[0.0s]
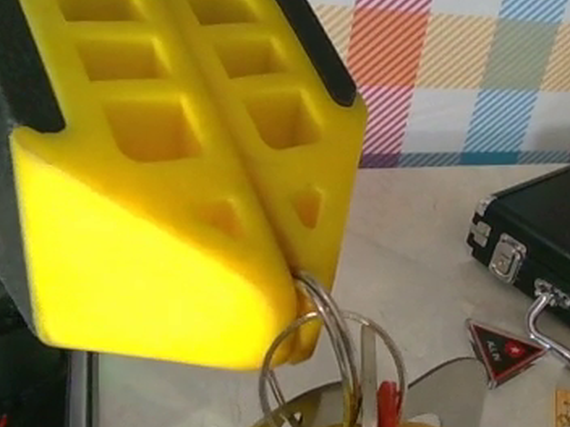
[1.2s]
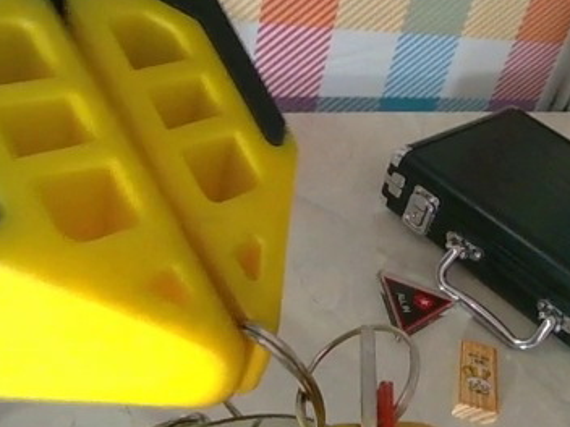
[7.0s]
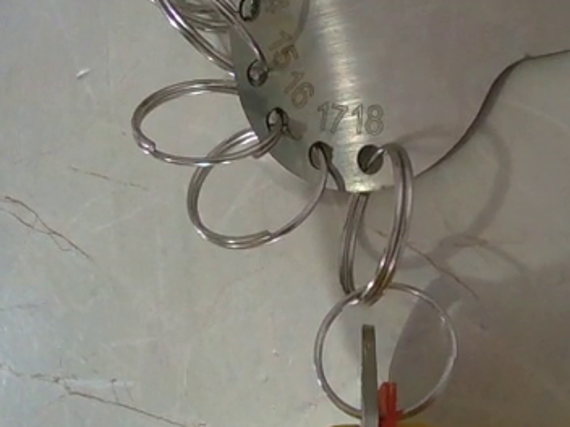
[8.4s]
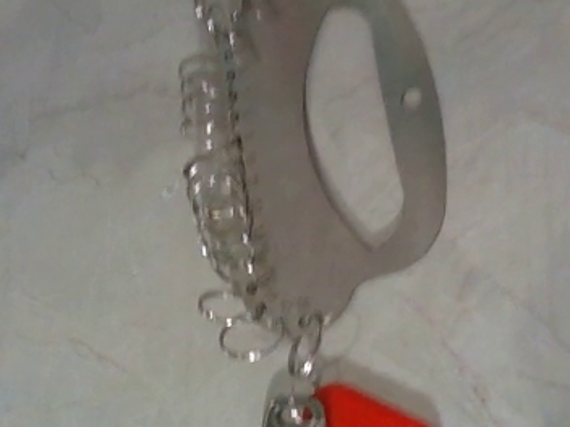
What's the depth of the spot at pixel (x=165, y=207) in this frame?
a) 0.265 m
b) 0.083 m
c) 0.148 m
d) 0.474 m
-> a
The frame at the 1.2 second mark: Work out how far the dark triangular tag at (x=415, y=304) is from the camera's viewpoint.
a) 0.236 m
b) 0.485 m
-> b
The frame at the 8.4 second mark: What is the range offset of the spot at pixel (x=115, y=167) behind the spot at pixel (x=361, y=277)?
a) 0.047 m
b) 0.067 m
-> b
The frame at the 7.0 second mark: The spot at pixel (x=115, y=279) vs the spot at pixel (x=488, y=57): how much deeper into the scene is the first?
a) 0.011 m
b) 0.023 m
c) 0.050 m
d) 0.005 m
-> c
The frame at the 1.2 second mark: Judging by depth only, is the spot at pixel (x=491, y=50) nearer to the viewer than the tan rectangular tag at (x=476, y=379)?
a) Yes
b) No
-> b
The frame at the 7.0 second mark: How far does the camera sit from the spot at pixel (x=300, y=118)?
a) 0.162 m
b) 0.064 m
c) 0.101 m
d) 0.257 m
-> c
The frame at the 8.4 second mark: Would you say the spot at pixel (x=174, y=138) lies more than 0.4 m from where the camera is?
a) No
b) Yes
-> a
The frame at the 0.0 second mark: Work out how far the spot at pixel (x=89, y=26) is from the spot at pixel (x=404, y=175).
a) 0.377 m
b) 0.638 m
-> b
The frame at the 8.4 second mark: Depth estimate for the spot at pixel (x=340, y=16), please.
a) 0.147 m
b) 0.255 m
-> b
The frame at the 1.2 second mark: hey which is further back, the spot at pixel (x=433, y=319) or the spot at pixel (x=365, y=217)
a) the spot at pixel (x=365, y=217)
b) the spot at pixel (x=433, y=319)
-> a
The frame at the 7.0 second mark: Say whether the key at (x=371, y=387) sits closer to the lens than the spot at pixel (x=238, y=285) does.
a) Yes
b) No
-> a
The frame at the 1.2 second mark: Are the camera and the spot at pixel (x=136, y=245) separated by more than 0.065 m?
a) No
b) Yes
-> b
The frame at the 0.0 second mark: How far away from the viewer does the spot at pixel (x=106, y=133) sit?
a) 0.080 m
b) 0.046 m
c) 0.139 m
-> a
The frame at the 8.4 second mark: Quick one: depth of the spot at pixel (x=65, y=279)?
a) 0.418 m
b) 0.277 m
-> b
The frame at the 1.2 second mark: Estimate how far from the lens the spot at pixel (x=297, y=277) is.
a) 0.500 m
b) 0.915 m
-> a
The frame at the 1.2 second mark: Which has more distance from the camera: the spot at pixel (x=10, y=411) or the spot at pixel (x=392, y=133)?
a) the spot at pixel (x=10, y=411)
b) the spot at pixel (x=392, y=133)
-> b
